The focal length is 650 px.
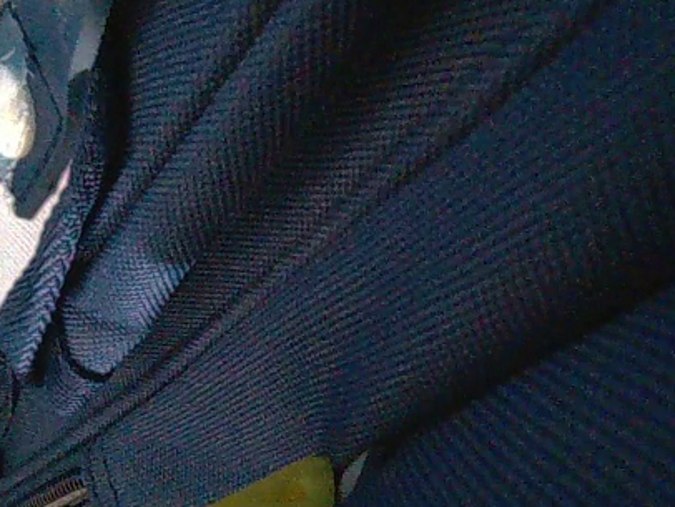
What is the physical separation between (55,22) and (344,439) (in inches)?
2.60

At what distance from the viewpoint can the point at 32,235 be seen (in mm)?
103

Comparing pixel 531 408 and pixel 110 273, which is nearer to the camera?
pixel 531 408

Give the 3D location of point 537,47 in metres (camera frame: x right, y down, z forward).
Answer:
(0.019, -0.020, 0.062)

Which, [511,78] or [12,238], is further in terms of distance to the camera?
[12,238]

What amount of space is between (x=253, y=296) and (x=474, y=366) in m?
0.04

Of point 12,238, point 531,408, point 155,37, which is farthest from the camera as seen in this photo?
point 12,238

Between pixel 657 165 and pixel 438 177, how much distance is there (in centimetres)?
2.3

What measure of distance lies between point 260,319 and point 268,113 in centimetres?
3.0

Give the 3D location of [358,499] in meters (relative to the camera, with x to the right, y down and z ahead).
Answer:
(0.002, 0.029, 0.077)

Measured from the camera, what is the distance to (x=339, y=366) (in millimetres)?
84

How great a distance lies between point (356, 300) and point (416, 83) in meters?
0.03

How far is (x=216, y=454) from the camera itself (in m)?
0.10

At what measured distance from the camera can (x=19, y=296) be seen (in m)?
0.11

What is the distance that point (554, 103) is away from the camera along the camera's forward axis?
61 mm

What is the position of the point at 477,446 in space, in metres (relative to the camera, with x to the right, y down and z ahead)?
(0.014, 0.019, 0.063)

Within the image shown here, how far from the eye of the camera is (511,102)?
6.5 centimetres

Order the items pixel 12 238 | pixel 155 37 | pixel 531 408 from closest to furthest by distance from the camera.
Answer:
pixel 531 408, pixel 155 37, pixel 12 238

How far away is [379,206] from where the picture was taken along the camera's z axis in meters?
0.08

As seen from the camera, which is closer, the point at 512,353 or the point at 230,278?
the point at 512,353

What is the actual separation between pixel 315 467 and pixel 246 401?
0.02m

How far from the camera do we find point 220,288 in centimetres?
9.5

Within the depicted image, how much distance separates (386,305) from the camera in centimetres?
7.7
